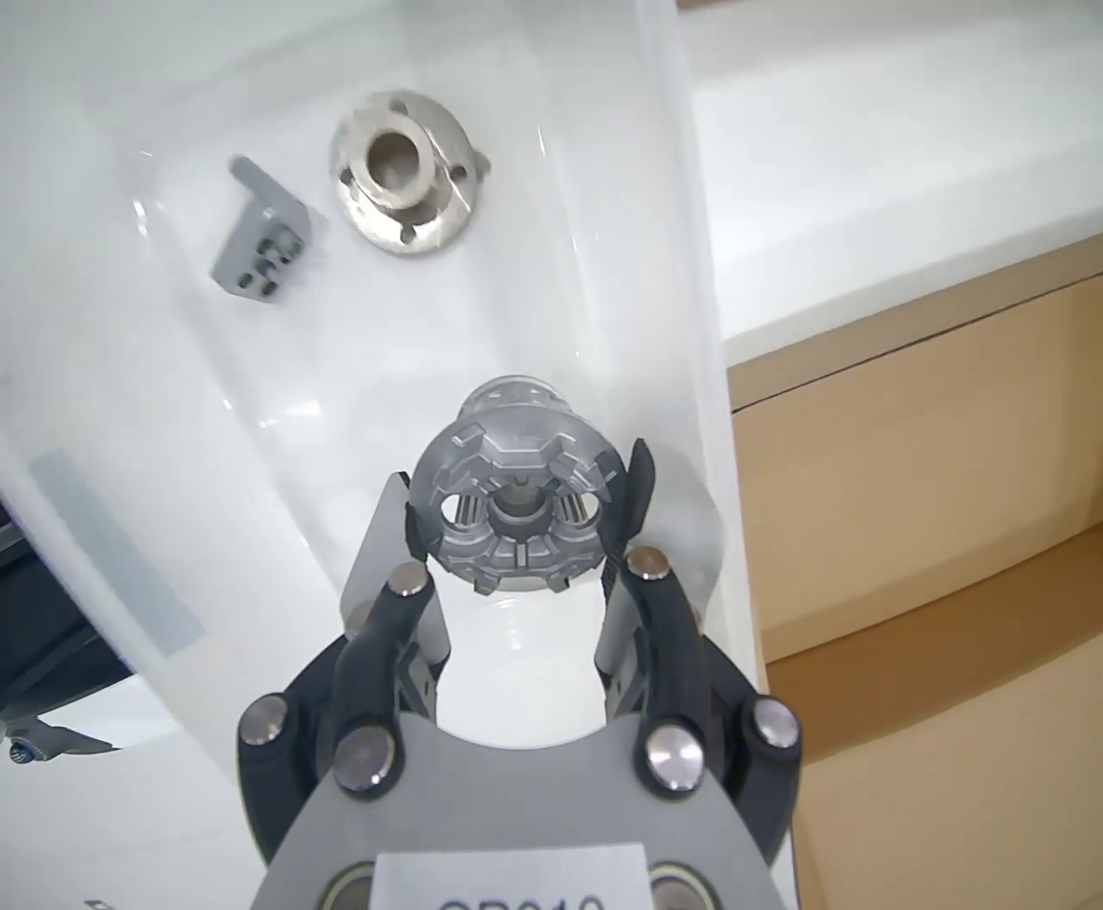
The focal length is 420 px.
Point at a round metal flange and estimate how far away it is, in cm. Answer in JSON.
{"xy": [403, 165], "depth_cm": 15.8}
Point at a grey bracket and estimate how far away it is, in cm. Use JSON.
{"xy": [270, 235], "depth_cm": 16.2}
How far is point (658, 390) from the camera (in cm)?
20.6
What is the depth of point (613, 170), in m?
0.169
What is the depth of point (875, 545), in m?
0.247
